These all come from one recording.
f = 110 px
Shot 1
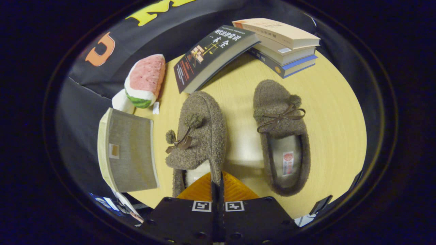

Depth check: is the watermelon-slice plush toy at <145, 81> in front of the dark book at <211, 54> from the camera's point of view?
no
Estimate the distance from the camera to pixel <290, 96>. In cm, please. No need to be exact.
14 cm
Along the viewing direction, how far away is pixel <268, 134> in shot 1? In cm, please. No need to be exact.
15 cm
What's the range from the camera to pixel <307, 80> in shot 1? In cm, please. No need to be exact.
21 cm
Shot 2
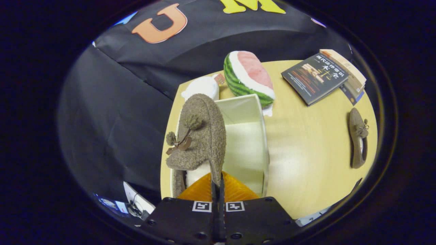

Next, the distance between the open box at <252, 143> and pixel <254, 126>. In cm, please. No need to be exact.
6 cm
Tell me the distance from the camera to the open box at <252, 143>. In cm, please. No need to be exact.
32 cm
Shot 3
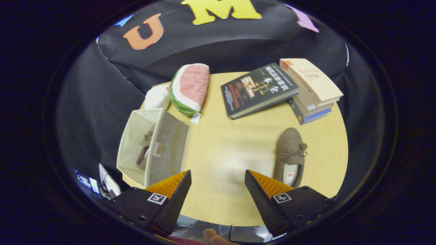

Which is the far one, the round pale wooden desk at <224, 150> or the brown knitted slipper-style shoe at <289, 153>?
the round pale wooden desk
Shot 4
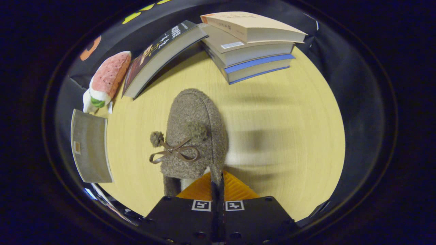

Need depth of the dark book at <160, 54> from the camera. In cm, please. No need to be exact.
15 cm
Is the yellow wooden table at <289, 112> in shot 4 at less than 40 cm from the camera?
yes
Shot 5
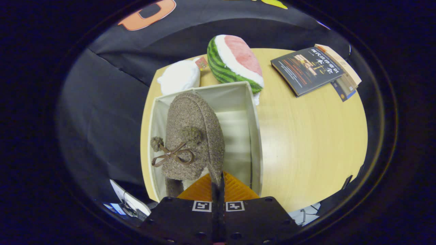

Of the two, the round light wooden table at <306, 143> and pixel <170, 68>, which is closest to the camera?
the round light wooden table at <306, 143>
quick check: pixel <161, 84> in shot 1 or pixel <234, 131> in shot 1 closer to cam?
pixel <234, 131> in shot 1
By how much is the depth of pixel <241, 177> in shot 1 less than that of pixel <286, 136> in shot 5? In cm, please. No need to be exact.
8 cm
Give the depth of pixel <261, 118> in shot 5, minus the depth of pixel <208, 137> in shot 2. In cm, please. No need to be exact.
18 cm
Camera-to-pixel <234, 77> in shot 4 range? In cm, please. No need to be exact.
19 cm
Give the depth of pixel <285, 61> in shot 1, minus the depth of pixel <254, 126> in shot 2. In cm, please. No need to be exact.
-16 cm
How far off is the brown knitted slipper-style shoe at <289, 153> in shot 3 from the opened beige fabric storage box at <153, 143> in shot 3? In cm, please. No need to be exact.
37 cm
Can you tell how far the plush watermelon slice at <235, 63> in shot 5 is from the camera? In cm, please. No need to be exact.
23 cm
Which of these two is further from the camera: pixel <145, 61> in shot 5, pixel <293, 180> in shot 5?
pixel <145, 61> in shot 5
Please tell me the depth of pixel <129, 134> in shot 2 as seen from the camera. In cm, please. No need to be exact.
62 cm
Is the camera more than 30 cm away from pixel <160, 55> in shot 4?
no
